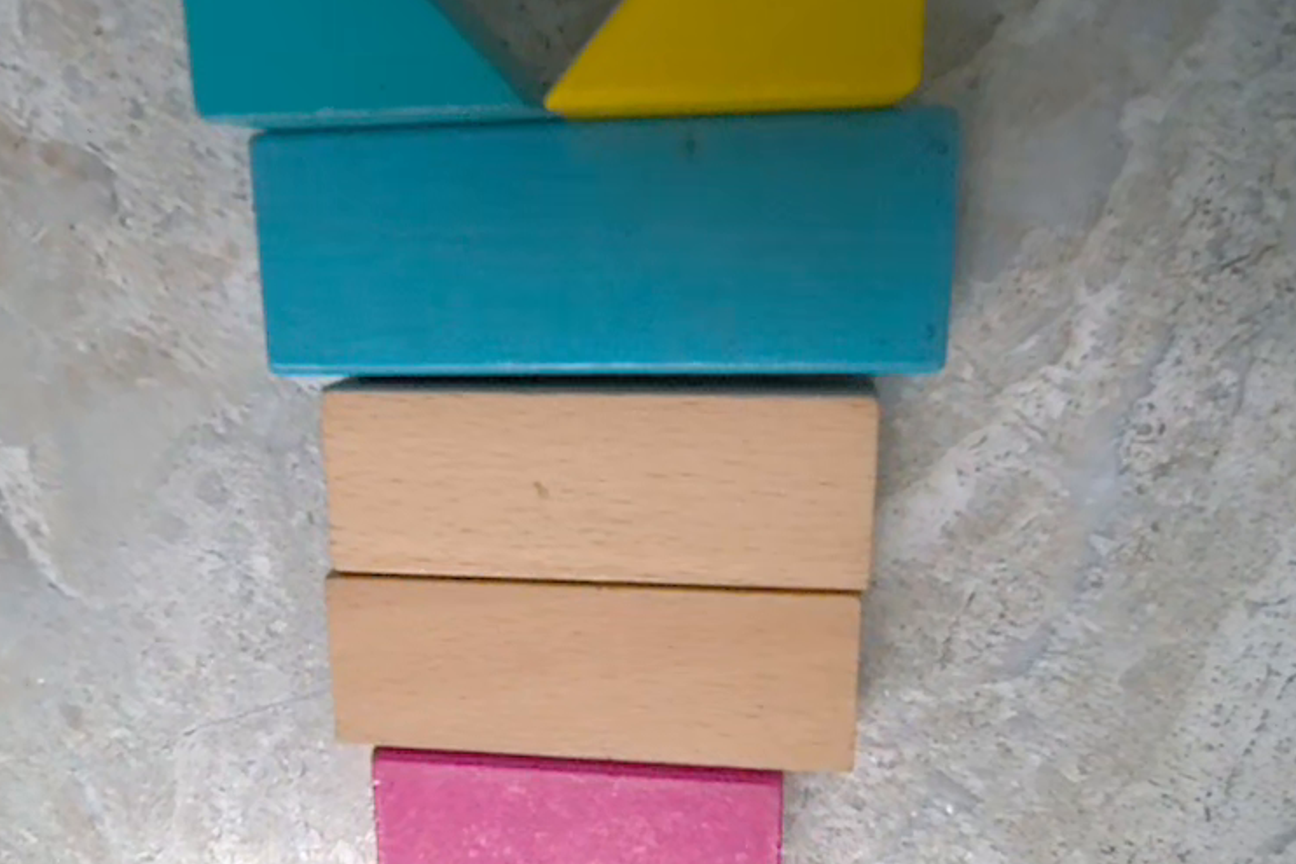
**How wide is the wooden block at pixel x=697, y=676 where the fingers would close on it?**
0.023 m

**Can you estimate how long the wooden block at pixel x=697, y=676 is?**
0.074 m

